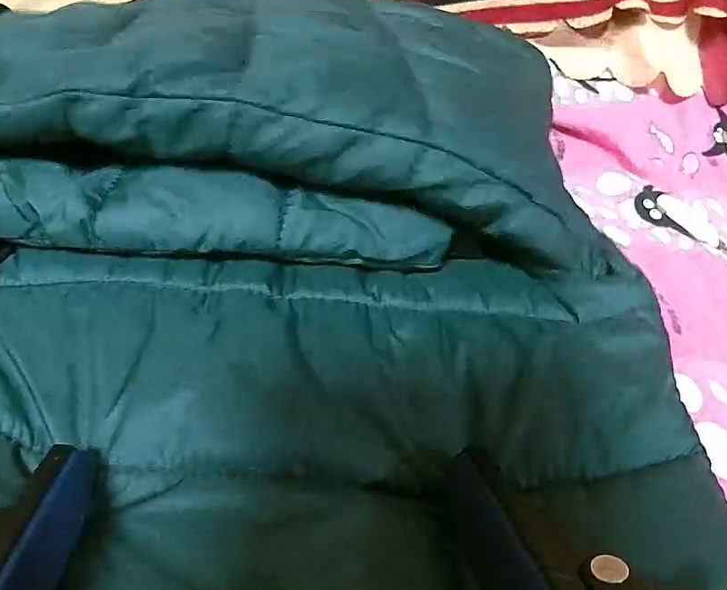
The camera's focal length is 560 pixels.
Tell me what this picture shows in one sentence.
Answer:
A dark teal-green padded garment, with a round metallic snap near the bottom, lies on pink patterned fabric, with two dark gripper fingers reaching in from the bottom edge.
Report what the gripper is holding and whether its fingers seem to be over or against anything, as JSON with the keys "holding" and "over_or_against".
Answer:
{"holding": null, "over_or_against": "dark green quilted fabric"}
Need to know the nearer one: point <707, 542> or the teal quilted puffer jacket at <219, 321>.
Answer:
Point <707, 542>
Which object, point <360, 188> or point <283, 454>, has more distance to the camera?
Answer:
Point <360, 188>
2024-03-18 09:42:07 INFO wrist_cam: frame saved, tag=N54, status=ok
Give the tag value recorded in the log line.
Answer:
The tag is N54.
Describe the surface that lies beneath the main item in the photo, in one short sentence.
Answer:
It is a pink fabric printed with white spots and black-and-white penguin-like figures.
